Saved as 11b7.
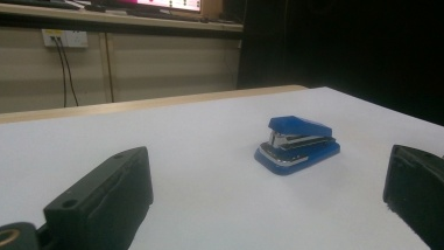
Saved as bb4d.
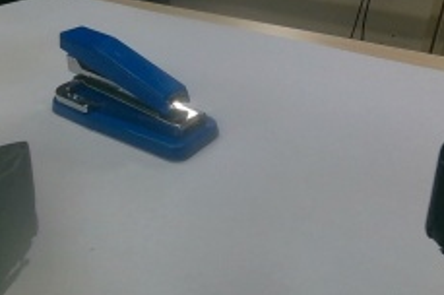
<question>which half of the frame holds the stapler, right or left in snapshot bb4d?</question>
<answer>Left</answer>
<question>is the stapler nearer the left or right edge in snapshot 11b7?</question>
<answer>Right</answer>
